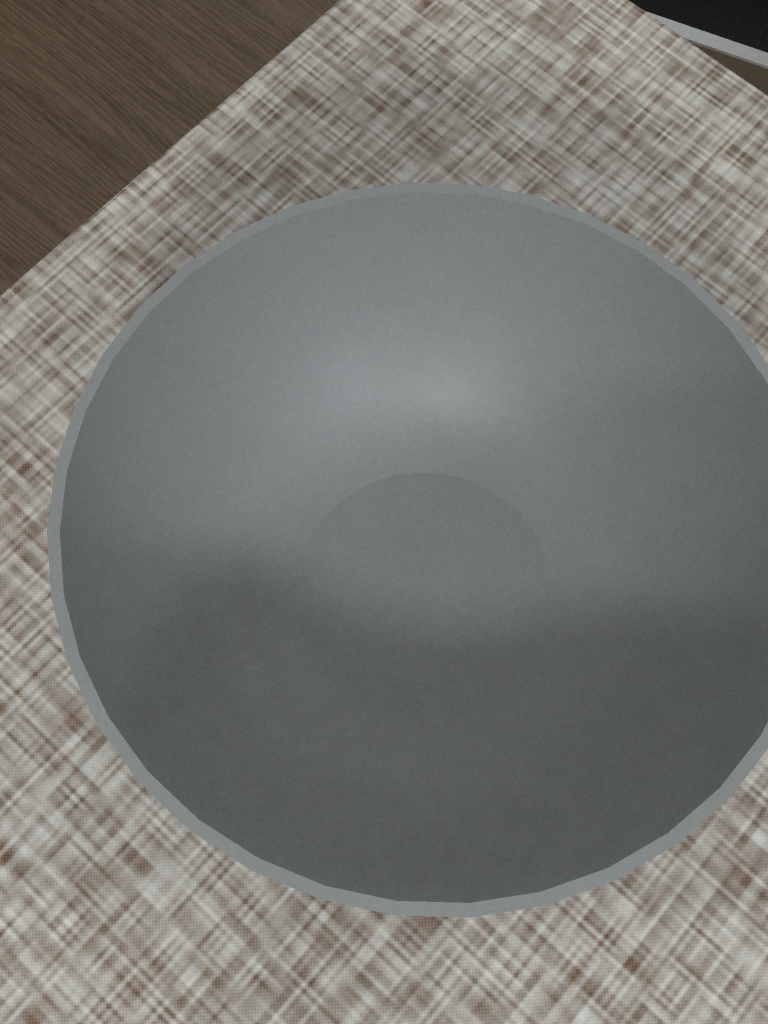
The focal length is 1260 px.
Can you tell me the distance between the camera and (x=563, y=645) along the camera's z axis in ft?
1.184

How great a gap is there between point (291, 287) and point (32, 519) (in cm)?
10.6

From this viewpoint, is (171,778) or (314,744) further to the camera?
(314,744)

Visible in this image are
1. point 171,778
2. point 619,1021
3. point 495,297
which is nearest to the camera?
point 171,778

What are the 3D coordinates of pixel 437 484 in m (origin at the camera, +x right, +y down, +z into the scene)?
(0.016, -0.008, 0.379)

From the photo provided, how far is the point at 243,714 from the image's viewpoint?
1.117 feet

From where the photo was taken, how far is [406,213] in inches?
13.39

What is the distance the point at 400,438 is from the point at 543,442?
0.140 ft

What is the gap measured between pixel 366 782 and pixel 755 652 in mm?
107

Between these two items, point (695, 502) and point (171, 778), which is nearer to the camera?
point (171, 778)

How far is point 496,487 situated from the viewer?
14.89 inches

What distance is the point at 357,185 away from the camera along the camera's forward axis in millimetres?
419

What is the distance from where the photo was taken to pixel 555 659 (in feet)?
1.180

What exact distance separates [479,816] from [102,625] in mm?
108

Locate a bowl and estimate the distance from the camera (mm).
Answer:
(424,549), 372 mm

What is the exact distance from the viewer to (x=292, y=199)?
16.43 inches

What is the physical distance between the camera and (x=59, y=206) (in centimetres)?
141.3

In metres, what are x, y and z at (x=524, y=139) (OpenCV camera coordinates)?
(0.048, -0.126, 0.427)
